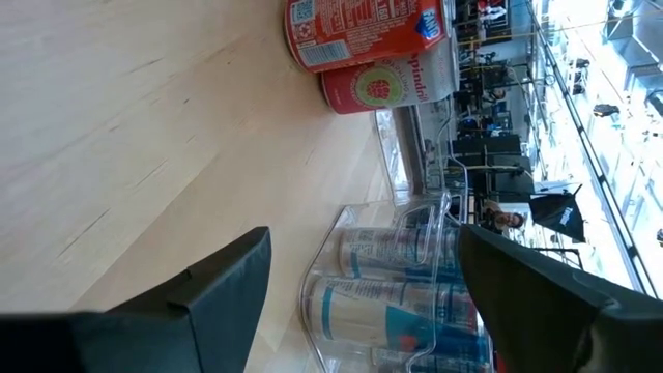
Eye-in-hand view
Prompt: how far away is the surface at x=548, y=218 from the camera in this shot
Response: Approximately 2702 mm

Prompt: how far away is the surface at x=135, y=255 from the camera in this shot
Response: Approximately 152 mm

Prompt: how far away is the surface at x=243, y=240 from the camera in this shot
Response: Approximately 92 mm

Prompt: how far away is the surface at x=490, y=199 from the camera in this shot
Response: Approximately 3502 mm

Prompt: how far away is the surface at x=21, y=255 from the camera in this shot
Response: Approximately 114 mm

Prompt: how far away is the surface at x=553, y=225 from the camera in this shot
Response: Approximately 2672 mm

